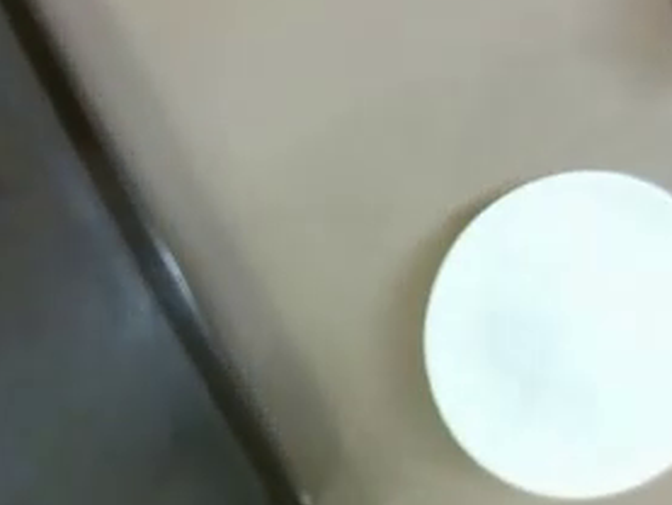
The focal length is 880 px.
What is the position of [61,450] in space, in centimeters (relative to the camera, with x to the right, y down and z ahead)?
(-10.6, 7.7, 32.4)

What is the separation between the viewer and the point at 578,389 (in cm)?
30.3

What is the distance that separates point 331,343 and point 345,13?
5.04 inches

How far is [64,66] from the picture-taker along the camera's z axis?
1.025ft

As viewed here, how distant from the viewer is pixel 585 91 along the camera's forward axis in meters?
0.345

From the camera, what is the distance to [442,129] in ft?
1.113

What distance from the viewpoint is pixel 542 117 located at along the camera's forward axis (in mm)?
344

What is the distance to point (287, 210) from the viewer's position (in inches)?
13.18

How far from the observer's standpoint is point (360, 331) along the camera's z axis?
1.122 ft

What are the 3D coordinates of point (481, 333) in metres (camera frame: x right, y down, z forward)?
(0.051, 0.028, 0.304)

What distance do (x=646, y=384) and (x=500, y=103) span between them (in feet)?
0.400

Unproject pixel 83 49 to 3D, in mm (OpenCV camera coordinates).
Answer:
(-95, -78, 321)

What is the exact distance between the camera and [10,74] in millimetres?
312

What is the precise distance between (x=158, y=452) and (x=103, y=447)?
0.072 feet

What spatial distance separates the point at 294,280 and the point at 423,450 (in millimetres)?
87

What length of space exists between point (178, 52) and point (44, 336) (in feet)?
0.393

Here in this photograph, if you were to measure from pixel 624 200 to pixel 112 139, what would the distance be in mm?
190

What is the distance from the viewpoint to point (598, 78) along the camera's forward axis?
346 millimetres
